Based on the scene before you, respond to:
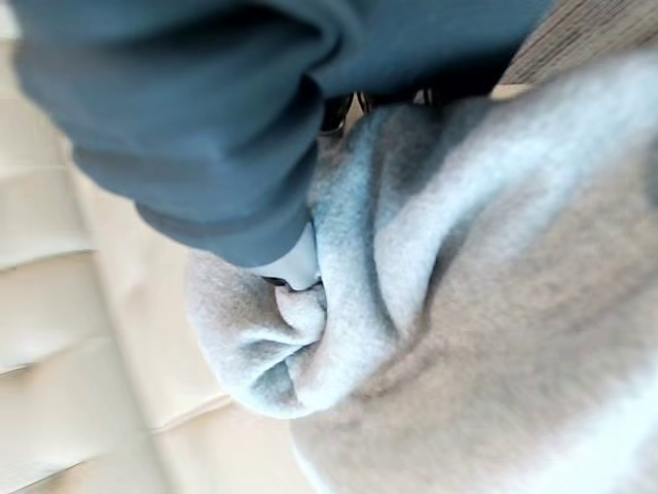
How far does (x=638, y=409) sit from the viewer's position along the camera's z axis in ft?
0.25

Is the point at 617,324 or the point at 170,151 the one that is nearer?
the point at 170,151

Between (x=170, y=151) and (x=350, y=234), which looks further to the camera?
(x=350, y=234)

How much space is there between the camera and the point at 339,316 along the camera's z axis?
9.2cm

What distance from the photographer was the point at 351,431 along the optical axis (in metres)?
0.11

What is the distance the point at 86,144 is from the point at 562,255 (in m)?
0.11

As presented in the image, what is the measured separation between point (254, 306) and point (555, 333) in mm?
84

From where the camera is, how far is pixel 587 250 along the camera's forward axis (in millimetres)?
85

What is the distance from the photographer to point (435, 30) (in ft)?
0.20

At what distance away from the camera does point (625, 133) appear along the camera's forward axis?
3.00 inches

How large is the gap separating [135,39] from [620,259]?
0.11m

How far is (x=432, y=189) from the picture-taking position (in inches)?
3.47

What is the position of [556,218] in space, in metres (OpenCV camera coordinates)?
(0.064, -0.012, 0.086)

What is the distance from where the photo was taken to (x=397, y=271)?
0.290 ft

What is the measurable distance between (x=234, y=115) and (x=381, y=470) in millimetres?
110

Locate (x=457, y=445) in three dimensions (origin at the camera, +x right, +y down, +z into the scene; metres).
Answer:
(0.042, 0.053, 0.096)

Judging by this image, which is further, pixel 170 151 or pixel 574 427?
pixel 574 427
